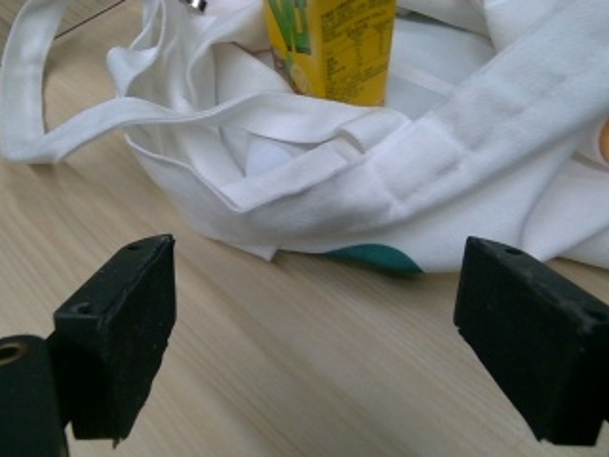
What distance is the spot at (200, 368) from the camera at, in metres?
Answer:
0.171
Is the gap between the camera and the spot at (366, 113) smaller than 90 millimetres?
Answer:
No
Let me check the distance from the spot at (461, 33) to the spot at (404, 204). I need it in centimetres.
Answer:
18.0
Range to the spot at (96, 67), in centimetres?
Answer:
27.3
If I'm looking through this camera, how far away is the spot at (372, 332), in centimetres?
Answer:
17.9
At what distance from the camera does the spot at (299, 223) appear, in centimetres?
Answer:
15.7
